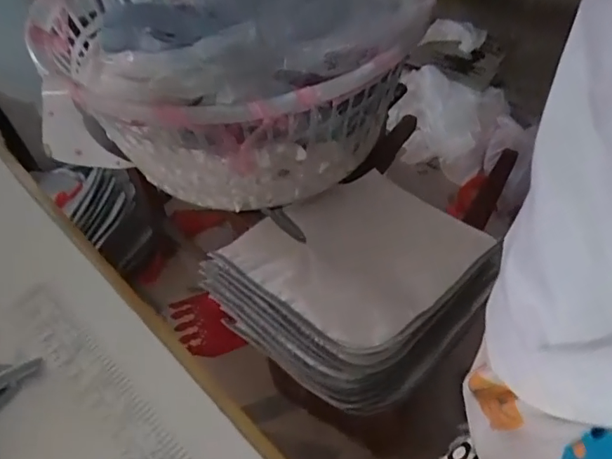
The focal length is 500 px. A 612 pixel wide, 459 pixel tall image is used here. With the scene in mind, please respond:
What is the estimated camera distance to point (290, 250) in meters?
0.651

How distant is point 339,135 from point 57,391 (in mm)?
420

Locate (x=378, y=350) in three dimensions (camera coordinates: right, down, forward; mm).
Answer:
(77, 128, 528)

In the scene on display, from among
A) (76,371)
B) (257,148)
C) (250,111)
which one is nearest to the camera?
(76,371)

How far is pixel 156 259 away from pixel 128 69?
28.38 inches

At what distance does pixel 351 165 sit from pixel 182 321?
0.610 m

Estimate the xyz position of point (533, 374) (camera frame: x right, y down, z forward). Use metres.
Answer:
(0.091, 0.058, 0.200)

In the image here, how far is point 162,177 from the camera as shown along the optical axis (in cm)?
65.3

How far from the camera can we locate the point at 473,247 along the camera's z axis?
645mm

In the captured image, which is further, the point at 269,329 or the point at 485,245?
the point at 485,245

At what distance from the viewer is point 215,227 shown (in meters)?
1.195

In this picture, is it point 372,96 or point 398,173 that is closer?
point 372,96

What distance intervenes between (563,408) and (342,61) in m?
0.407

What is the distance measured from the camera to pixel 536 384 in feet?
0.655

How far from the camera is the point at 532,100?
1357 mm

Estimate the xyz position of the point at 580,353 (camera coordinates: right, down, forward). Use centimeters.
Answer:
(10.5, 4.7, 19.1)

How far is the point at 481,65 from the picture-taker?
1420mm

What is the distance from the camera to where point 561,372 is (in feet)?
0.638

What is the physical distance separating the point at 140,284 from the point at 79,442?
928mm

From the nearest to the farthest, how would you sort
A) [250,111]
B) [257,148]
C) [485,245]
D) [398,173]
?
[250,111] < [257,148] < [485,245] < [398,173]

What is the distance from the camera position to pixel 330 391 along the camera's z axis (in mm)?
557

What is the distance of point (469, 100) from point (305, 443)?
1.063m

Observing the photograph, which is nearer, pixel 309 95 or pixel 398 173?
pixel 309 95
